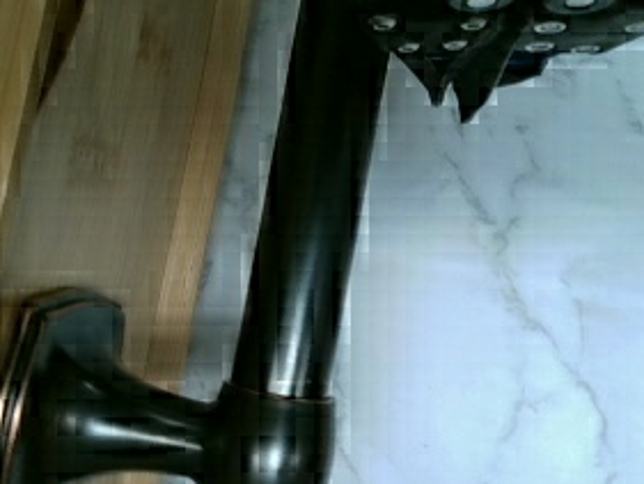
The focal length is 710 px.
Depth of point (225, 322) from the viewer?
About 23 centimetres

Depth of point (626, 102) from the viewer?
About 22 centimetres

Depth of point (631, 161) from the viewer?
About 22 centimetres

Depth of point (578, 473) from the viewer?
About 22 centimetres

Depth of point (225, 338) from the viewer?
About 23 centimetres

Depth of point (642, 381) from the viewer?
About 22 centimetres

